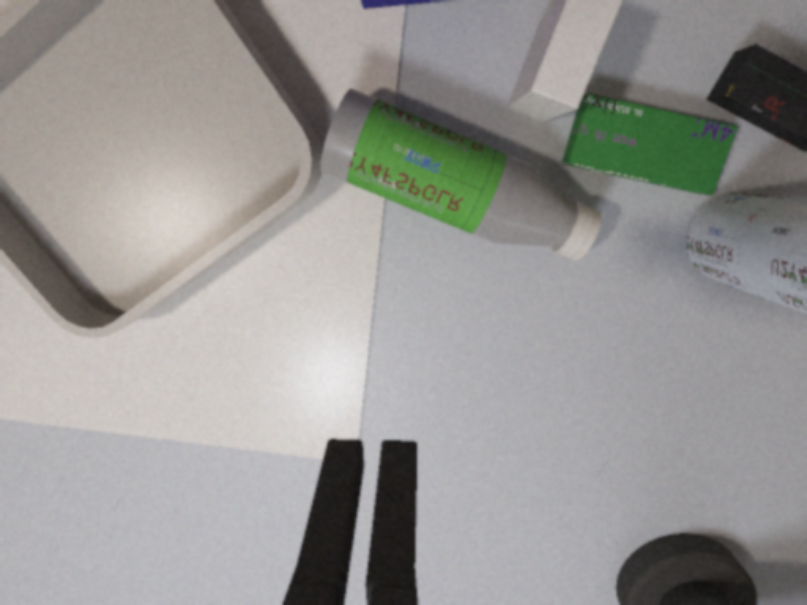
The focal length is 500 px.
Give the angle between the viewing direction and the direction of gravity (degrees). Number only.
15

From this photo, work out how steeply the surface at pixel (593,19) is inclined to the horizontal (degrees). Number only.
0

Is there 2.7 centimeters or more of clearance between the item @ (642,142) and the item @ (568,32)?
No

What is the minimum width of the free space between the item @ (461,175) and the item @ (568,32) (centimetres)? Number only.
2.5

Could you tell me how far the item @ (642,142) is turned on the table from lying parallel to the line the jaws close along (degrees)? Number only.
12

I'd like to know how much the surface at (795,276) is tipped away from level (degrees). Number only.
90

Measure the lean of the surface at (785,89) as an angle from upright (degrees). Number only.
90

